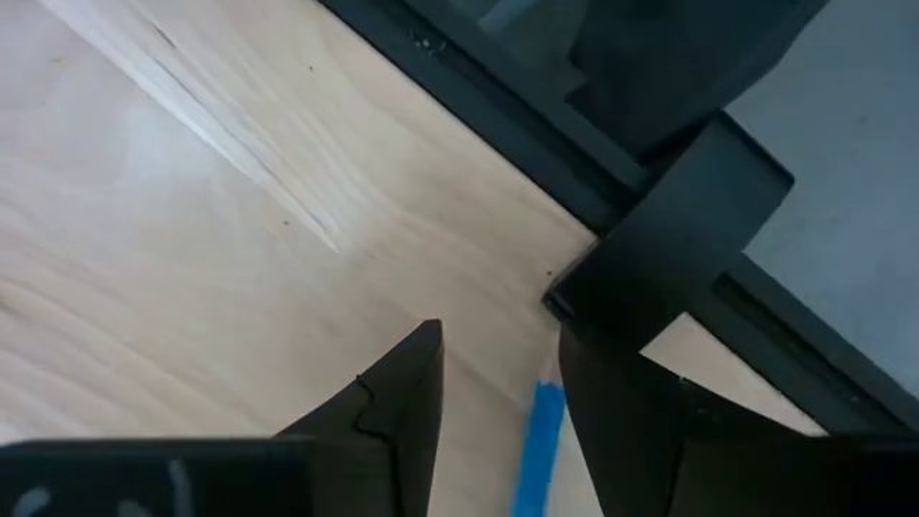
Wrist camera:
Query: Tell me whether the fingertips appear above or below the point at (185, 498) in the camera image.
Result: Above
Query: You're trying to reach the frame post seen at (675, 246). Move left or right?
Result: Right
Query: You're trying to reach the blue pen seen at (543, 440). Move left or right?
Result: Right
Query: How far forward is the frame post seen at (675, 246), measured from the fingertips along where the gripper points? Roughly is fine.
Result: 1 centimeter
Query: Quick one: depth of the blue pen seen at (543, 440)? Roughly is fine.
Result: 12 centimeters
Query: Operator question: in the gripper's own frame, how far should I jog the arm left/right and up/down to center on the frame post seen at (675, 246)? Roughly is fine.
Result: Right: 4 centimeters and up: 2 centimeters
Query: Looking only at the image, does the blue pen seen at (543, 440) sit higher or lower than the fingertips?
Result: Lower
